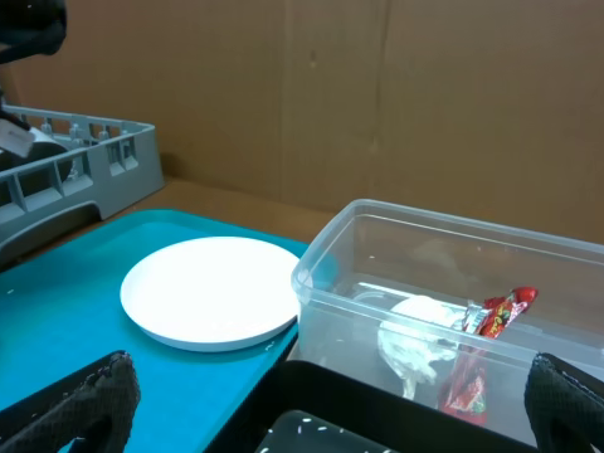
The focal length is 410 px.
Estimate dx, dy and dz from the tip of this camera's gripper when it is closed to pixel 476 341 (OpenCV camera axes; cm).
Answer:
(10.0, 3.6, 14.8)

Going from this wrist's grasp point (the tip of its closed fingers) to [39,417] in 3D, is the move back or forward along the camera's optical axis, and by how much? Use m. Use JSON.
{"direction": "back", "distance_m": 0.027}

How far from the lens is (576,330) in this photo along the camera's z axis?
1.270 ft

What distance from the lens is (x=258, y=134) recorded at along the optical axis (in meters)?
0.668

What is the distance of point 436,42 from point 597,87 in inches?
7.81

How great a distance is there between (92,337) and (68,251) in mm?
160

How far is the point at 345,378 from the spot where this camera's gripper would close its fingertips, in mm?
200

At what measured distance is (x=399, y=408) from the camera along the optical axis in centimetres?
26.4

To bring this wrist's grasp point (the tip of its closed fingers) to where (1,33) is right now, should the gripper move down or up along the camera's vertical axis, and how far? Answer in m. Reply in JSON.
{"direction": "up", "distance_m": 0.176}

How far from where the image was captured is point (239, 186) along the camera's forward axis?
725mm

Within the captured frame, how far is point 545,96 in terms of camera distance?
0.481 m

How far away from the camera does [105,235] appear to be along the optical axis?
52.9 centimetres

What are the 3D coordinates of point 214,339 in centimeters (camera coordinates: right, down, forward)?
(-7.4, 9.7, 35.5)

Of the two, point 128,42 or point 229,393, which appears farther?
point 128,42

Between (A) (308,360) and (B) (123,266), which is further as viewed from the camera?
(B) (123,266)

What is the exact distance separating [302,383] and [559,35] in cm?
47.7

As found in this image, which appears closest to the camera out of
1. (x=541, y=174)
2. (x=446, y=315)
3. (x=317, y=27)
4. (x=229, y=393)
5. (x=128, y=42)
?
(x=229, y=393)

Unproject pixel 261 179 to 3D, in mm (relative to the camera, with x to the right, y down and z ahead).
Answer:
(-68, -80, 700)

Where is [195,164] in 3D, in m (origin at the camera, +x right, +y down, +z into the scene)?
(-0.189, -0.112, 0.747)

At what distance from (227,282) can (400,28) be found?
388mm

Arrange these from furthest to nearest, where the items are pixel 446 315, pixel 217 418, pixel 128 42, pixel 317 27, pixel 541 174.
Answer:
pixel 128 42, pixel 317 27, pixel 541 174, pixel 446 315, pixel 217 418

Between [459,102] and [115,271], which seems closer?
[115,271]

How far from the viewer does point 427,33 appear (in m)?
0.510

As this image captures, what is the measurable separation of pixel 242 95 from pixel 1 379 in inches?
18.87

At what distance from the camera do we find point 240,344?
0.356m

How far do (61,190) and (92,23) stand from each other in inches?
14.73

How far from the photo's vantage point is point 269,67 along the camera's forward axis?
0.615 meters
